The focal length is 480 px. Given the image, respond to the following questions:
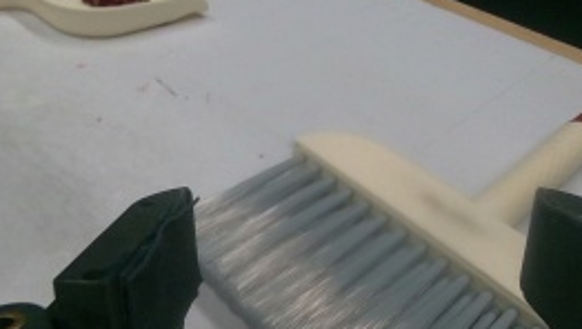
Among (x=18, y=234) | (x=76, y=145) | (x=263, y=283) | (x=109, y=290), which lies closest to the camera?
(x=109, y=290)

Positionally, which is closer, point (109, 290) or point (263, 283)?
point (109, 290)

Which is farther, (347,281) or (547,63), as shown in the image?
(547,63)

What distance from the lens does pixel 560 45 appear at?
18.57 inches

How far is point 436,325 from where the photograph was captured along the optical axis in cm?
15.1

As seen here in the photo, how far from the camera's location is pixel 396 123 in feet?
0.920

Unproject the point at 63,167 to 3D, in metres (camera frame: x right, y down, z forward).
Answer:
(-0.099, 0.002, 0.218)

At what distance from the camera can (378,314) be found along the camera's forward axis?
0.500 feet

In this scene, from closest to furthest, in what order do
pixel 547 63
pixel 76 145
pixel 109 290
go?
pixel 109 290 → pixel 76 145 → pixel 547 63

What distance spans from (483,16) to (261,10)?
25.5 centimetres

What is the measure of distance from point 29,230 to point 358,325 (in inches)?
5.11

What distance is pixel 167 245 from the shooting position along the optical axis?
81 mm

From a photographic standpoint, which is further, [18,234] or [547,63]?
[547,63]

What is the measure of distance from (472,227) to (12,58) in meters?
0.266

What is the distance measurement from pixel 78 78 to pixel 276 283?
0.611 feet

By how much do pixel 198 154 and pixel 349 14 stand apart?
23.3 centimetres

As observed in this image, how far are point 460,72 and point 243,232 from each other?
239 mm

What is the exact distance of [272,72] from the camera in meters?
0.313

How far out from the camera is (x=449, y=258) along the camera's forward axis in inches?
6.68

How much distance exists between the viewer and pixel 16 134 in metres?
0.234

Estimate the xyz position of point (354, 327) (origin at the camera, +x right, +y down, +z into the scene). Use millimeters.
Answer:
(20, 52, 148)

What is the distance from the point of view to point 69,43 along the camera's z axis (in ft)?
1.026

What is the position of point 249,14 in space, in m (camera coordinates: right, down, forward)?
(-0.031, -0.115, 0.386)
